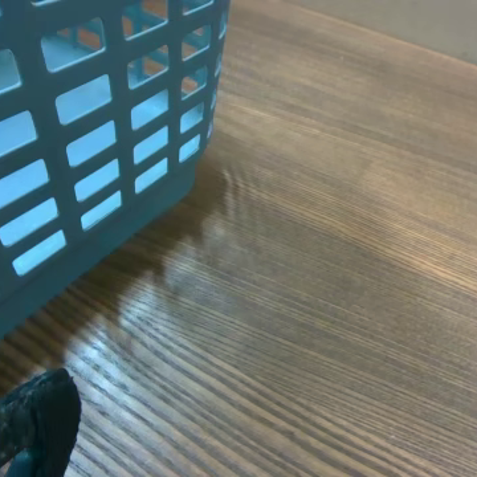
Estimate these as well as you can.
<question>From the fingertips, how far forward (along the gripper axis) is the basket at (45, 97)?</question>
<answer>8.8 cm</answer>
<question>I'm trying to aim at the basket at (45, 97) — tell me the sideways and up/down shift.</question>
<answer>9.1 cm to the left, then 5.1 cm up</answer>
